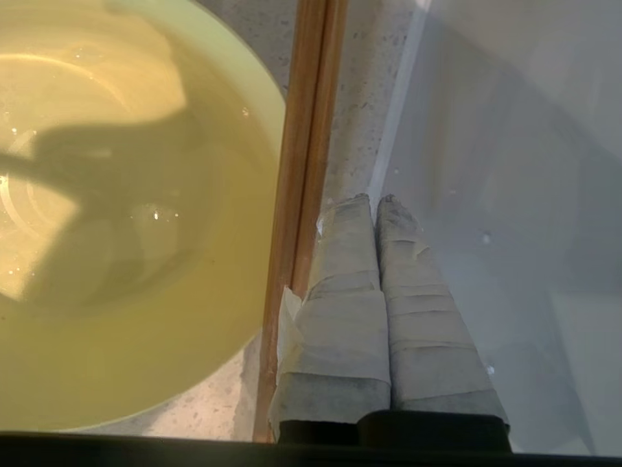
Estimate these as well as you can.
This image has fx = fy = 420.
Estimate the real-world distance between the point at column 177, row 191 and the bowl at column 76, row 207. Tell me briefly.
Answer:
Best guess: 36mm.
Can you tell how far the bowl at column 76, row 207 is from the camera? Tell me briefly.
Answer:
157mm, roughly.
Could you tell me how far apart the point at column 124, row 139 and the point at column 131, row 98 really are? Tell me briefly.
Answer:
~15mm
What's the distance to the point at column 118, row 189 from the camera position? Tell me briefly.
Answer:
Approximately 159mm.
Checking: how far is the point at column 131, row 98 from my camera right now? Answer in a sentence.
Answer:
That's 149mm.
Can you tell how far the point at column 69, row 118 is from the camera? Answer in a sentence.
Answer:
The camera is 147mm from the point at column 69, row 118.
